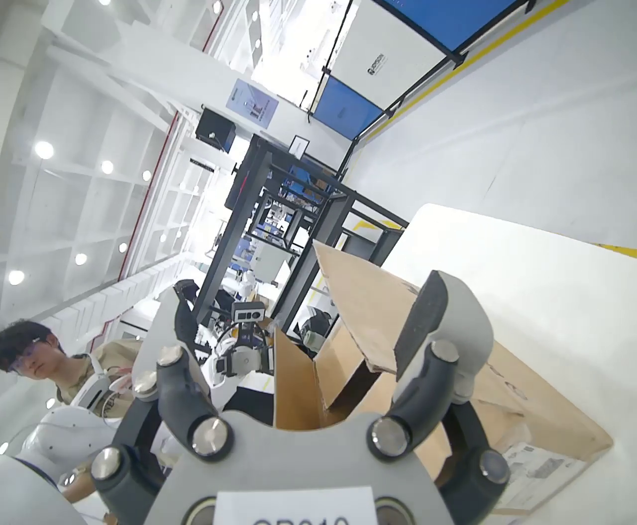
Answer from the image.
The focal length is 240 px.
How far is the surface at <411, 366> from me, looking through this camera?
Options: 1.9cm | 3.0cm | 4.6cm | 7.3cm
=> 7.3cm
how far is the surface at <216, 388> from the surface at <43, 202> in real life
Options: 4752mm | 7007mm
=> 4752mm
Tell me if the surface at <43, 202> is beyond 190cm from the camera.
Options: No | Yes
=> Yes
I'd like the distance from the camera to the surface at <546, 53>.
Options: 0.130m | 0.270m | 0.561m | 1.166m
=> 1.166m
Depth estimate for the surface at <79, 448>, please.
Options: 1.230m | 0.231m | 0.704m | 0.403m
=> 0.403m
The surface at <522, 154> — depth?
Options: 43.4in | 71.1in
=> 43.4in
